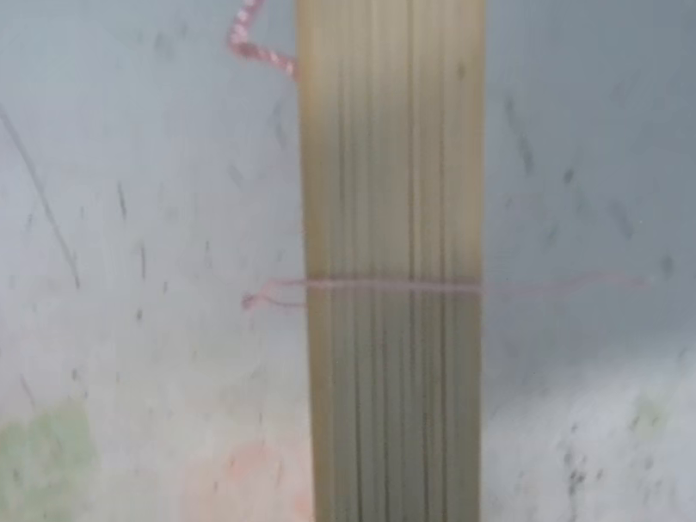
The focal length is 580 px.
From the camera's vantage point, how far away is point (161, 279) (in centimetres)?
15.0

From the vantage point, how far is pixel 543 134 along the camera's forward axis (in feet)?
0.45

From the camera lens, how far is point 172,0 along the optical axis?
147 millimetres

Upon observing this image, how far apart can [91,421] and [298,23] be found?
12.0 cm

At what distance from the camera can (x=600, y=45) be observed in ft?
0.44

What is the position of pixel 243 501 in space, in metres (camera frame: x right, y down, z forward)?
(-0.027, 0.059, 0.149)

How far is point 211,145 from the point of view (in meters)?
0.15

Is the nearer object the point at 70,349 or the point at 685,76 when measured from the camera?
the point at 685,76

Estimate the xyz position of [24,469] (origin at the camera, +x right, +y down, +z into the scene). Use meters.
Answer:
(-0.086, 0.052, 0.156)

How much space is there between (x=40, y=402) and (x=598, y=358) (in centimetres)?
14.3

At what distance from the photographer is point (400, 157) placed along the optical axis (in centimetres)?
7.3

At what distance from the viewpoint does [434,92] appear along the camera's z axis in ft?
0.24

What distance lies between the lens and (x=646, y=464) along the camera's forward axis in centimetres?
13.6

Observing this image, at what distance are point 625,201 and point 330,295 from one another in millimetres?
94

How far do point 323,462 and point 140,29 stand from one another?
11.6 cm

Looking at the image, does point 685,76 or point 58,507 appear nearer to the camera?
point 685,76

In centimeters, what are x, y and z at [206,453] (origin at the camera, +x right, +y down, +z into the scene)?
(-3.6, 4.7, 15.0)

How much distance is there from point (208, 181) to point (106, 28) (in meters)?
0.04

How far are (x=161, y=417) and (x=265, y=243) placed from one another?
0.05m

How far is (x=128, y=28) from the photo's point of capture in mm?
149
